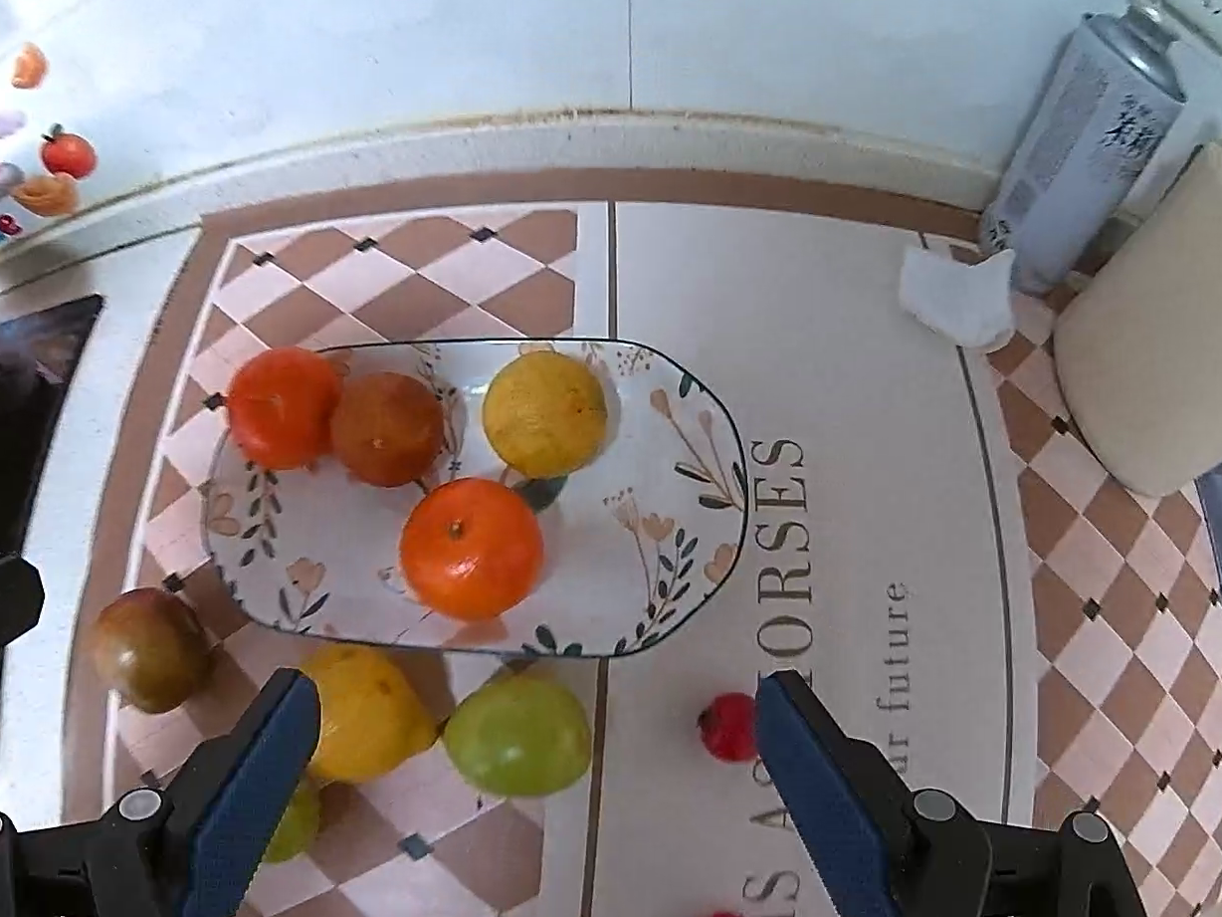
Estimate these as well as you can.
[request] Give an estimate of the distance between the lemon at column 546, row 397 and the green fruit at column 518, row 739. Measure in centimetres.
[reply] That's roughly 14.4 cm.
[request] Could you tell me whether the lemon at column 546, row 397 would fit into a gap 4 cm wide? (yes/no)
[reply] no
[request] How far away from the viewer does the lemon at column 546, row 397 sit (centimetres)?
[reply] The camera is 26.4 cm from the lemon at column 546, row 397.
[request] Give me the depth of the flowered plate at column 646, row 528. Measure in centimetres.
[reply] That's 29.2 cm.
